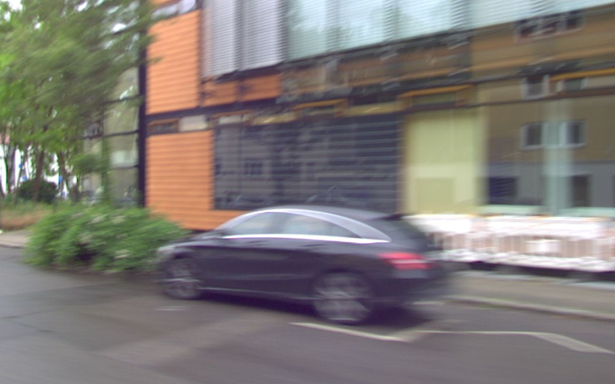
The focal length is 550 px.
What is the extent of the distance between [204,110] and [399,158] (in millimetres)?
5725

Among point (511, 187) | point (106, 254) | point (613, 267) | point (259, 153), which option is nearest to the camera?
point (613, 267)

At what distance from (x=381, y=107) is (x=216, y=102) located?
476cm

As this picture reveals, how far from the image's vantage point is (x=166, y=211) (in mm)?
15671

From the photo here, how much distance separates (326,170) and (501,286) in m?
4.33

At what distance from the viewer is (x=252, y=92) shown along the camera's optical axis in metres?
13.8

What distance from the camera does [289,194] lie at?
1323cm

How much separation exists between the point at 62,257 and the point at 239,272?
16.7 ft

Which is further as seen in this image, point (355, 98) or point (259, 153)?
point (259, 153)

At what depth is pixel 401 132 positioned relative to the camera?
38.4 ft

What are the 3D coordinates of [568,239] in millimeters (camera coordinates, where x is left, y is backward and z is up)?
(-4269, -9854, -765)

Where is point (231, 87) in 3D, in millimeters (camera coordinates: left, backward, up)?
(2120, -15146, 2816)

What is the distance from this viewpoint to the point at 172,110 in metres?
15.5

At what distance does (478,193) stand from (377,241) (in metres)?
4.86

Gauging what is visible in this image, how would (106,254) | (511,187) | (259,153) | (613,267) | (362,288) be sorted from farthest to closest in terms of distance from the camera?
(259,153) → (511,187) → (106,254) → (613,267) → (362,288)

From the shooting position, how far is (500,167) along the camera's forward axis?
11.8m

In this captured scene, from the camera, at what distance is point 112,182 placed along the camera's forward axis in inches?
475

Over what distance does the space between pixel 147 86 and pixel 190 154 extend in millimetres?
2734

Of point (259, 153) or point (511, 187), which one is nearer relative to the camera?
point (511, 187)

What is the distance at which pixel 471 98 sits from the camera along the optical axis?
10.9m

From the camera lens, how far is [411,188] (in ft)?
39.0

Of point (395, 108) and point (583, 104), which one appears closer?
point (583, 104)

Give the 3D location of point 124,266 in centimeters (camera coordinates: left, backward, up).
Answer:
(356, -1045, -142)
